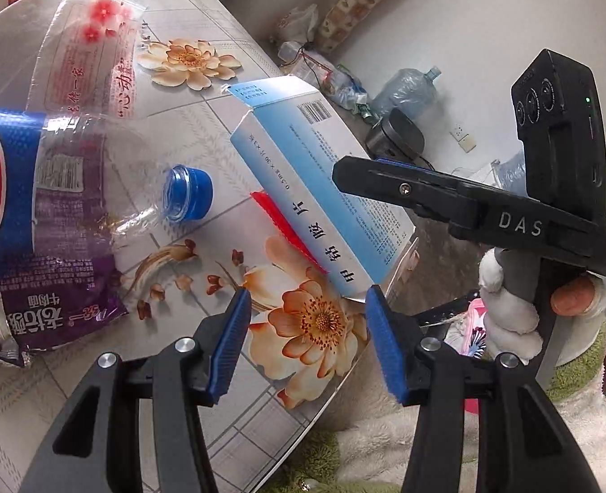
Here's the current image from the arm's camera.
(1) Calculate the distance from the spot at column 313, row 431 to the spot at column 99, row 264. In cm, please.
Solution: About 17.3 cm apart.
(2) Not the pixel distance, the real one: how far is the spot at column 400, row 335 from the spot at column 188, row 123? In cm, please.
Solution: Roughly 20.9 cm in a straight line.
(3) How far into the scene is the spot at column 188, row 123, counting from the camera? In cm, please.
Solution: Close to 19.3 cm.
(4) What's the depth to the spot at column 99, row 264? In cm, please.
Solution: The spot at column 99, row 264 sits about 11.8 cm away.
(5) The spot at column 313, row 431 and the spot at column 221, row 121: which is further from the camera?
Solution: The spot at column 221, row 121 is further away.
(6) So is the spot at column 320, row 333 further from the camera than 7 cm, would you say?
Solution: yes
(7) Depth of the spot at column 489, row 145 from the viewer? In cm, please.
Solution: I'd estimate 132.5 cm.
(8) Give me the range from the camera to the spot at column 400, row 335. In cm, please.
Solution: Maybe 8.4 cm.
